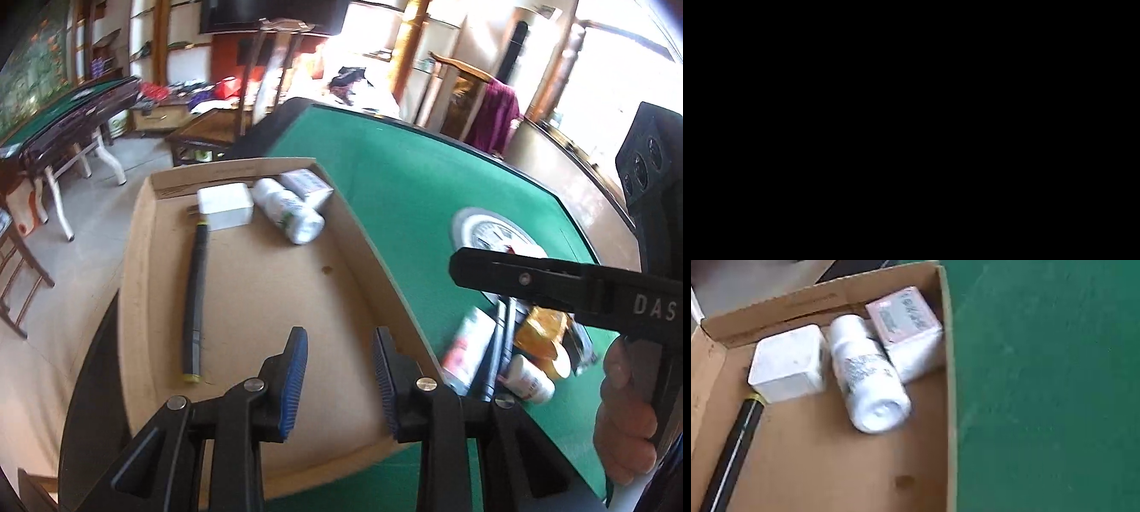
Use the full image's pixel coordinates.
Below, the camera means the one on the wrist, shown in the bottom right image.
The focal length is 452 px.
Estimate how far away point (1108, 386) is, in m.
0.225
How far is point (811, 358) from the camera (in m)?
0.287
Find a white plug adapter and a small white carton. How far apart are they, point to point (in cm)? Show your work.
White plug adapter: pixel (790, 365), depth ≈ 29.0 cm
Small white carton: pixel (907, 321), depth ≈ 25.7 cm
Offset across the image ≈ 7.6 cm
Depth offset = 29.0 − 25.7 = 3.3 cm
Straight-line distance = √(offset across the image² + depth offset²) = √(7.6² + 3.3²) = 8.3 cm
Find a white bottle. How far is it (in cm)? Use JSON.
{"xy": [870, 384], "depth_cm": 24.4}
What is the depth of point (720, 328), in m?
0.347
